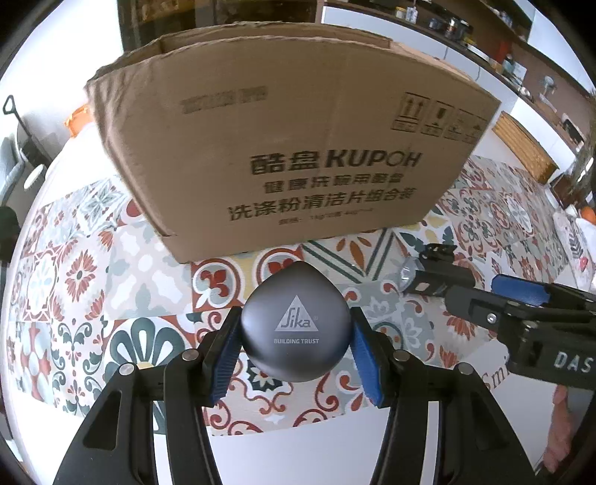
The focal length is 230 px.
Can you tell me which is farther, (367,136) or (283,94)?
(367,136)

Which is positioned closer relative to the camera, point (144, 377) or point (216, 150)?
point (144, 377)

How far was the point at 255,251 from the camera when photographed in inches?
7.22

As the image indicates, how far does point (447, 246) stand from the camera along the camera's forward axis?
18.3 centimetres

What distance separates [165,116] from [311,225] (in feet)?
0.40

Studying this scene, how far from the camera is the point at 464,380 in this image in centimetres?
5.3

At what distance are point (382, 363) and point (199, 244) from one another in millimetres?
138

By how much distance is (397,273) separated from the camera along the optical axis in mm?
183

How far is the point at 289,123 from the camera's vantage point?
0.09 meters

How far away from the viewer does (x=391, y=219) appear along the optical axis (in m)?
0.19

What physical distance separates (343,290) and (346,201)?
67 mm

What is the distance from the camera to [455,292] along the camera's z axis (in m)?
0.11

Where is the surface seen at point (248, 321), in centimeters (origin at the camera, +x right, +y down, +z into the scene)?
(-2.2, 3.1, 10.0)

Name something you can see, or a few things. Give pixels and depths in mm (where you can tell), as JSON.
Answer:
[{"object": "woven basket", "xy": [521, 149]}, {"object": "cardboard box", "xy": [298, 164], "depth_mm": 111}, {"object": "bike light", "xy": [432, 277], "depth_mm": 153}, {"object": "dark grey rounded Sika case", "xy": [296, 321], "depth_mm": 97}]

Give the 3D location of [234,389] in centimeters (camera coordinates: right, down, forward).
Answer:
(-4.1, 9.1, 13.1)

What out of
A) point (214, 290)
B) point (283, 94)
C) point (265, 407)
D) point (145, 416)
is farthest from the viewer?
point (214, 290)

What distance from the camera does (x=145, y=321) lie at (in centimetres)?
14.6

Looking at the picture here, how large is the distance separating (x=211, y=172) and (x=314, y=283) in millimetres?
75
